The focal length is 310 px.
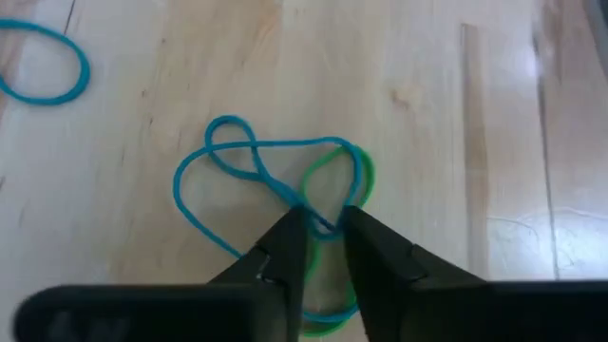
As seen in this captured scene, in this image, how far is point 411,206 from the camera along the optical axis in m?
0.127

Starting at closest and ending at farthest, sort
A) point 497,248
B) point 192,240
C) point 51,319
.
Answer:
point 51,319
point 192,240
point 497,248

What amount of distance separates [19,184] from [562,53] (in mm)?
248

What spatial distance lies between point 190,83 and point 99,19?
41 mm

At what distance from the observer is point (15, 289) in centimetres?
9.4

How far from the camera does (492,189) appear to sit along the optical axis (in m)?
0.137

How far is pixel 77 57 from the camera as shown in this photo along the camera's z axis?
111 mm

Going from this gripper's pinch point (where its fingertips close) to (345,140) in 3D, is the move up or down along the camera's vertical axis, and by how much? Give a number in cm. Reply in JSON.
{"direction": "up", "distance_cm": 3.0}

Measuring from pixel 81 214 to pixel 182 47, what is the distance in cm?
7.0

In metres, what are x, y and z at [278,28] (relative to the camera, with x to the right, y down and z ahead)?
(-0.010, -0.059, 0.130)

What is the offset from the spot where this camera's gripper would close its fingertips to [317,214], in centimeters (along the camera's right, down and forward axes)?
(-0.4, -0.1, 0.9)

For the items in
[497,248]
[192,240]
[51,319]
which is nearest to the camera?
[51,319]

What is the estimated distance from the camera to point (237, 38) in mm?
126

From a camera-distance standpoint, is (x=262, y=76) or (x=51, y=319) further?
(x=262, y=76)

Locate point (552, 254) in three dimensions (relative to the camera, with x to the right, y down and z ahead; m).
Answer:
(0.112, 0.038, 0.136)

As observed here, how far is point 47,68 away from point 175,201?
0.215ft

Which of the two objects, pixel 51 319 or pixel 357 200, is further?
pixel 357 200

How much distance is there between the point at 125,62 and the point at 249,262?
0.095 m

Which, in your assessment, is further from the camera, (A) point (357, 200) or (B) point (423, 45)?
(B) point (423, 45)

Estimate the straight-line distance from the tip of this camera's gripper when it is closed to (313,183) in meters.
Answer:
0.018

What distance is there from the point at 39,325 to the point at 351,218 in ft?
0.256

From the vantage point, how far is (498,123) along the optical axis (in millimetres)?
144

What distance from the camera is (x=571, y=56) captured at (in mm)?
163

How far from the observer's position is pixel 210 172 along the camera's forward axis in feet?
0.372

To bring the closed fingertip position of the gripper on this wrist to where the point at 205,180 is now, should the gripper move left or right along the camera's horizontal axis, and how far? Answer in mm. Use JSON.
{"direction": "left", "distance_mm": 45}

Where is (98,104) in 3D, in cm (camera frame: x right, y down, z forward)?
(-7.3, -2.3, 11.0)

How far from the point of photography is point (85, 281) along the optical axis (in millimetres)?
99
